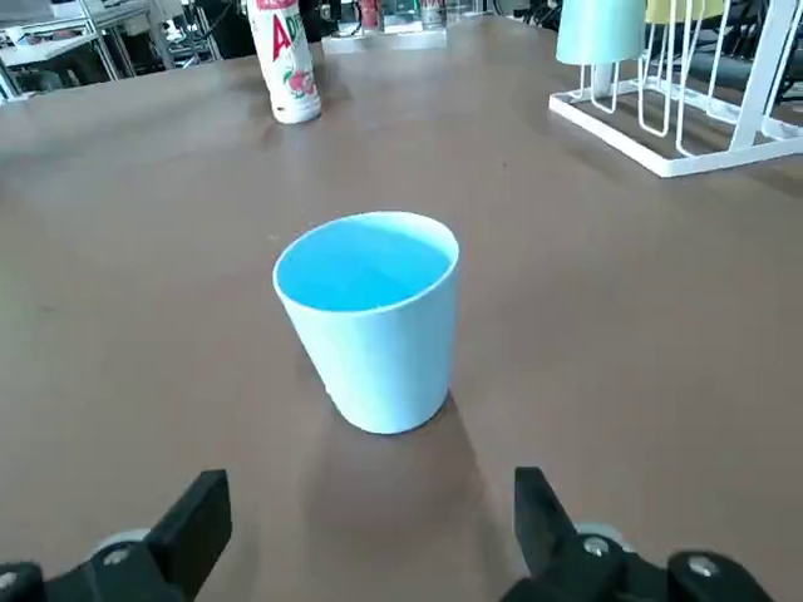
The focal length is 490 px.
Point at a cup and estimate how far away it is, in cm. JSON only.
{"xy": [370, 320], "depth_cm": 17.6}
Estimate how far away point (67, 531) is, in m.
0.21
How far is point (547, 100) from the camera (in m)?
0.59
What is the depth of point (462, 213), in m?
0.39
